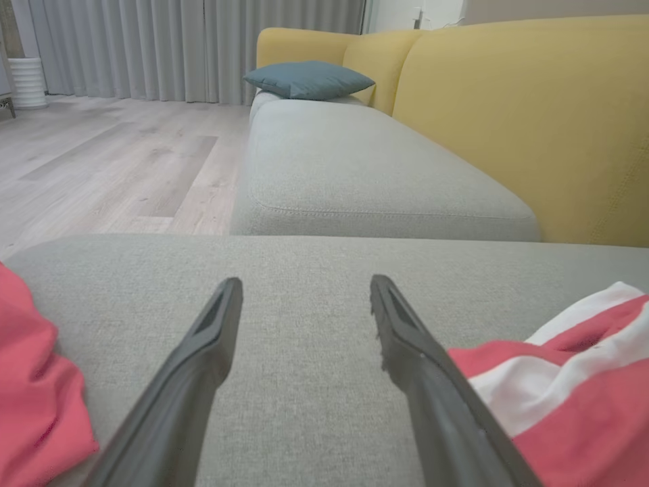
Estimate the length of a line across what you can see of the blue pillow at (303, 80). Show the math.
Real size: about 63.3 cm
Edges: (245, 80), (372, 80)
Size in pixels = 372 - 245 = 127 px
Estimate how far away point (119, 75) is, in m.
3.120
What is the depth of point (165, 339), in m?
0.225
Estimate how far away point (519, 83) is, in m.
0.717
